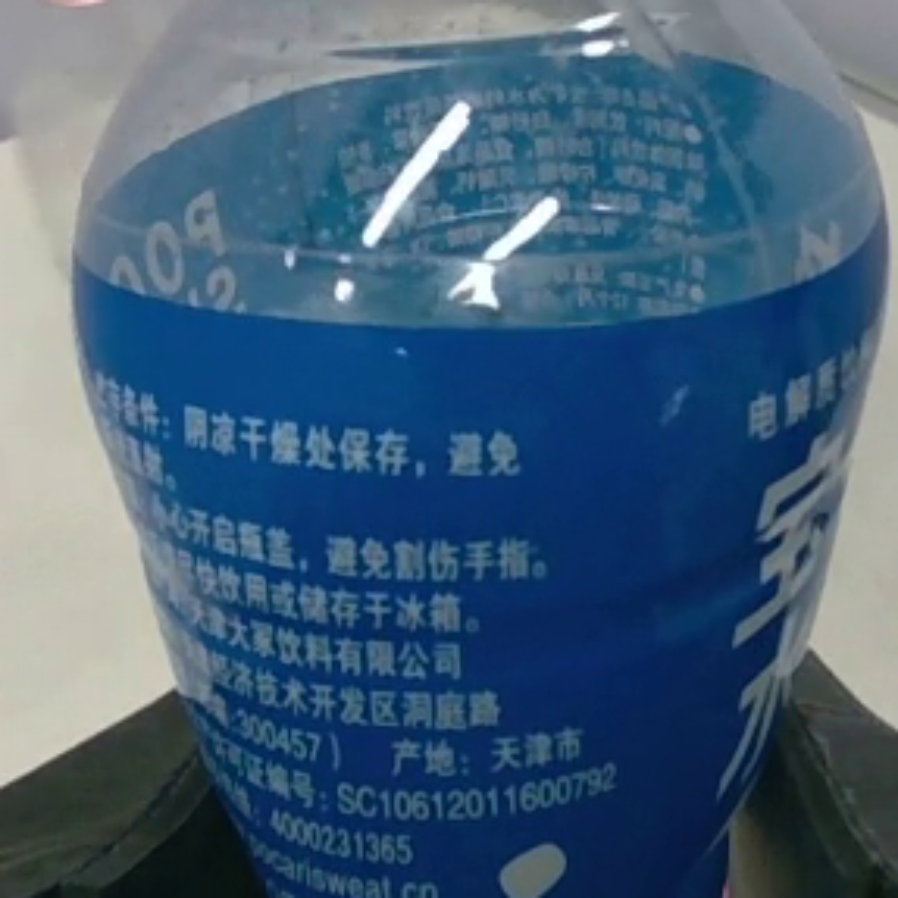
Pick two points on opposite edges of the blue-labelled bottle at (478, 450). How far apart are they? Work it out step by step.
Real size ≈ 4.6 cm
Edge pixels: (111, 450), (846, 450)
Size in pixels = 846 - 111 = 735 px
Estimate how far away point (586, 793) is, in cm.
8.6
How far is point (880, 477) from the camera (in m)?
0.535
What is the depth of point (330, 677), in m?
0.080
